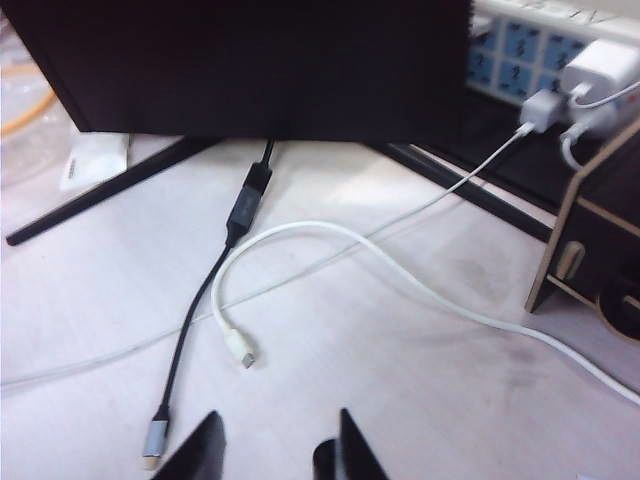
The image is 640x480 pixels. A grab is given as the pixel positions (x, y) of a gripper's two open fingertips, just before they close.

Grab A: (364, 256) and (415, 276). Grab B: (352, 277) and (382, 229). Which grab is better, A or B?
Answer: B

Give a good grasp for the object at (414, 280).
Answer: [[377, 276], [397, 252]]

